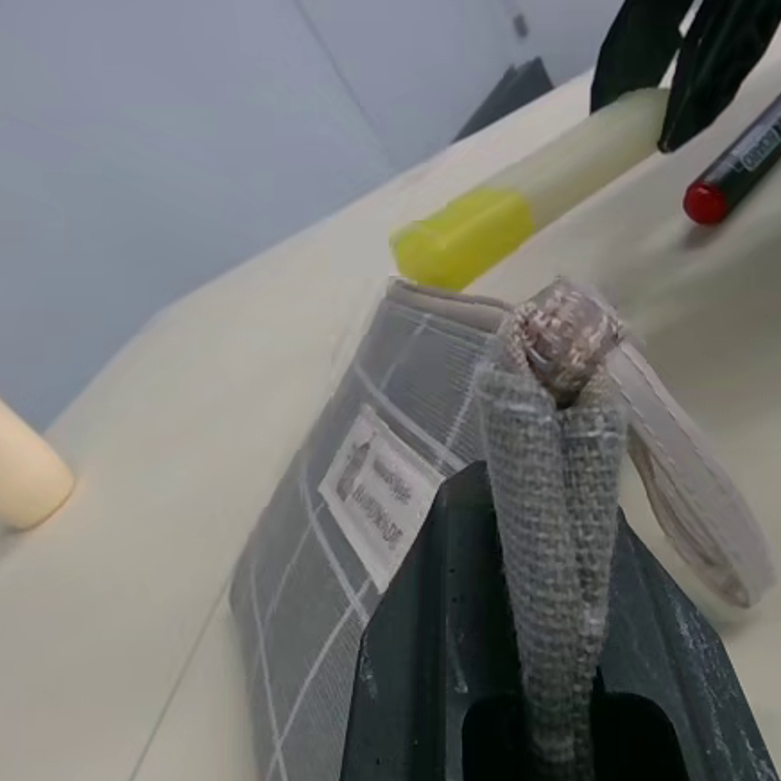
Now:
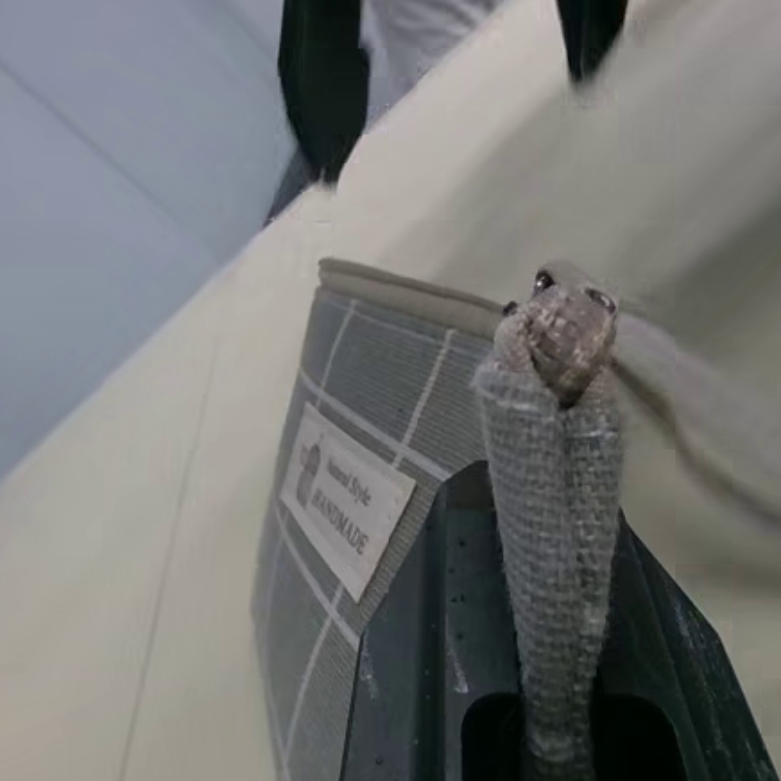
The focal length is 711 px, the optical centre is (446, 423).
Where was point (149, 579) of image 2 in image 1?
[295, 411]
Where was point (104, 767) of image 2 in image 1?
[224, 550]
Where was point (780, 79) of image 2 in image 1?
out of view
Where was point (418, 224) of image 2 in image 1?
hidden
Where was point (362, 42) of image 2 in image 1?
out of view
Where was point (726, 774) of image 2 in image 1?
on the gripper
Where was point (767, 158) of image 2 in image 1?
out of view
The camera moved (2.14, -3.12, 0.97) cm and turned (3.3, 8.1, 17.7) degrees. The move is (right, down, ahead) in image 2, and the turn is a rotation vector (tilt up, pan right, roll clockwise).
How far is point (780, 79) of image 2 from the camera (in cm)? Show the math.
Same point in image 1: out of view, so can't triangulate
Depth ≈ 24.1 cm
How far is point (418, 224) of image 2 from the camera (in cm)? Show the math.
Same point in image 1: hidden, so can't triangulate
Depth ≈ 39.9 cm
